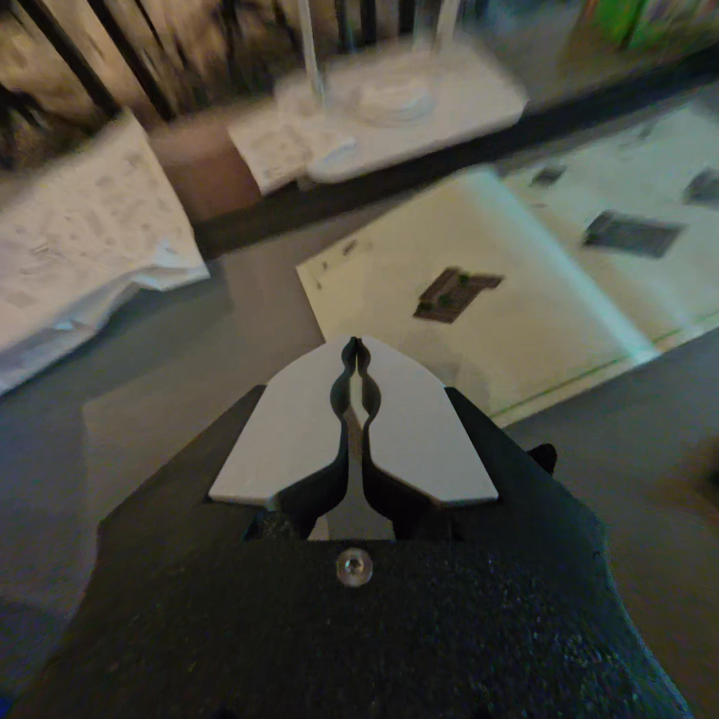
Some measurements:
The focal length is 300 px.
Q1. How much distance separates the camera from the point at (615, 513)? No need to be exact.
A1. Around 17 cm.

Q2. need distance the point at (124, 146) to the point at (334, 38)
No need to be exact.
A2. Close to 201 cm.

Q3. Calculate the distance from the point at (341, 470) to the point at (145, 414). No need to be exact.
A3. They're about 20 cm apart.

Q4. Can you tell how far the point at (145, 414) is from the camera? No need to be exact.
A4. The point at (145, 414) sits about 21 cm away.

